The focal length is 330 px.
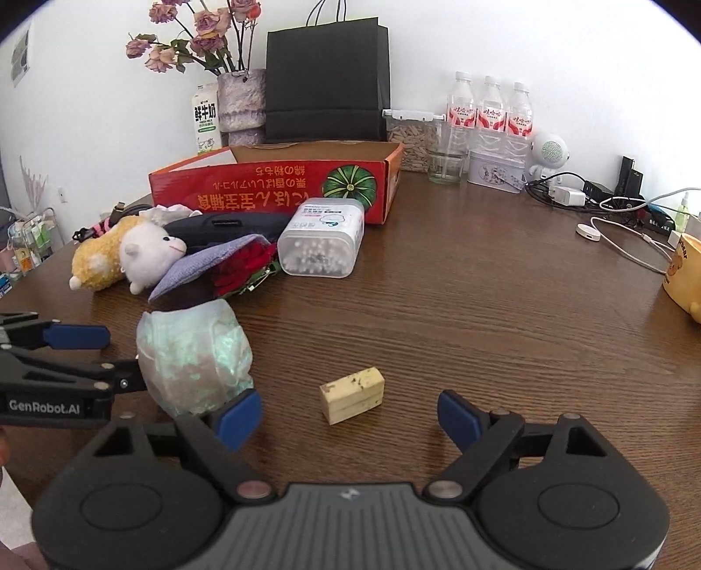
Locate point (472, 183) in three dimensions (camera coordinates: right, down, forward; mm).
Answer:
(230, -252, 548)

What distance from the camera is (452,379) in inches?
7.29

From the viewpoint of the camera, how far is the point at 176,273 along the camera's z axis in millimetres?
222

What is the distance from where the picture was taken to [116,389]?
0.421ft

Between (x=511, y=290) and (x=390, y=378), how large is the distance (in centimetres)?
15.1

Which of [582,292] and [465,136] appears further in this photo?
[465,136]

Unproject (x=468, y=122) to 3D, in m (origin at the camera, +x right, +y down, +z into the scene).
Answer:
(0.236, -0.389, 0.538)

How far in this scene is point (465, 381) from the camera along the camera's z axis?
0.600 feet

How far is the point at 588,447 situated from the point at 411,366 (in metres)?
0.13

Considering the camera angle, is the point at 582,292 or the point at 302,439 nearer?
the point at 302,439

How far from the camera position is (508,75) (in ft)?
1.59

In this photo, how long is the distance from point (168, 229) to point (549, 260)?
407 millimetres

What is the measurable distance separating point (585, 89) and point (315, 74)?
58.7cm

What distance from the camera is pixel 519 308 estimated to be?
23.9 centimetres

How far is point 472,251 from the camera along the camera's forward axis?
1.037 ft

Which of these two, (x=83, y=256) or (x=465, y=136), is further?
(x=465, y=136)

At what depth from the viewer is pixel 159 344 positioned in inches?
5.21
